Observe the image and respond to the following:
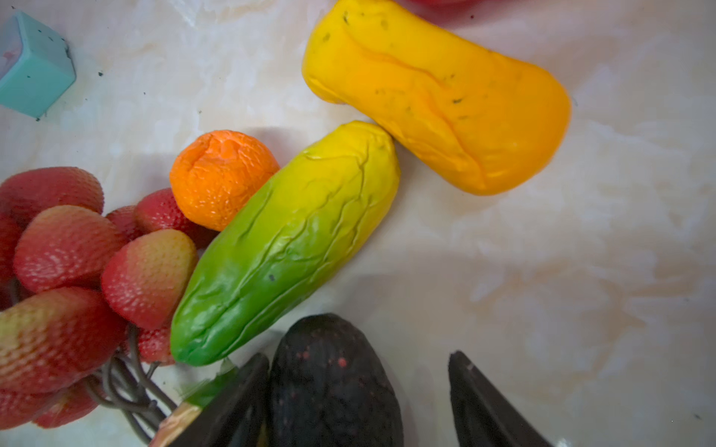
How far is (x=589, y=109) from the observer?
11.3cm

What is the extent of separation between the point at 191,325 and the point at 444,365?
4.19 inches

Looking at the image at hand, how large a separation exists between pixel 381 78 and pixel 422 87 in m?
0.017

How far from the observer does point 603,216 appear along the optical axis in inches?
4.13

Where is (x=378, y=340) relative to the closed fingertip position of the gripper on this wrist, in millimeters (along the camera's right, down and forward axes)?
(12, 3, 28)

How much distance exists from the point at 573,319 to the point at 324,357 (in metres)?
0.101

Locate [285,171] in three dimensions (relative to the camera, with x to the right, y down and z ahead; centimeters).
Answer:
(-2.8, -1.9, 9.9)

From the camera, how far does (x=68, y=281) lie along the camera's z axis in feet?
0.342

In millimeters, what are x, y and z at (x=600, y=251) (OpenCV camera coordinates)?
(101, 11, 103)

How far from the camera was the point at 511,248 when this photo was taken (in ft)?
0.370

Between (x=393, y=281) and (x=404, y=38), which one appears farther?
(x=393, y=281)

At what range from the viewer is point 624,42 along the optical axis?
0.113m

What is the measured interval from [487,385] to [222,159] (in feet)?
0.432

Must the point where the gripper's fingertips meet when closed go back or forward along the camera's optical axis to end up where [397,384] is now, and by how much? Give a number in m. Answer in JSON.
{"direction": "forward", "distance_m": 0.023}

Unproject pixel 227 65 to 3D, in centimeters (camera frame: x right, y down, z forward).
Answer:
(-9.2, -10.6, 18.1)

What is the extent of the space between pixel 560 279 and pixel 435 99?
88 millimetres

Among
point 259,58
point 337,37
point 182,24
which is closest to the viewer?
point 337,37

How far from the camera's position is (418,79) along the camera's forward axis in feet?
0.304

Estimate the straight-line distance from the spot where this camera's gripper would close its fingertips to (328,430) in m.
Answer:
0.020

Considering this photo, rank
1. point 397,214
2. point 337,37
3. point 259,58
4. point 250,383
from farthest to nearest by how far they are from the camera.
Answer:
1. point 259,58
2. point 397,214
3. point 337,37
4. point 250,383

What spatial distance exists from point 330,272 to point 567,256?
0.100 m

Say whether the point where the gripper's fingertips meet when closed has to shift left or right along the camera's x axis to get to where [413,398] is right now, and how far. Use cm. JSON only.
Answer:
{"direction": "right", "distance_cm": 2.7}

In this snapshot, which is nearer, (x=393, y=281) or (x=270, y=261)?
(x=270, y=261)

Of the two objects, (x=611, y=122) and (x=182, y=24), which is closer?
(x=611, y=122)

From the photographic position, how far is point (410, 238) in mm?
126

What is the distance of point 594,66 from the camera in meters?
0.115

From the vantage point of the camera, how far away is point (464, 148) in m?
0.090
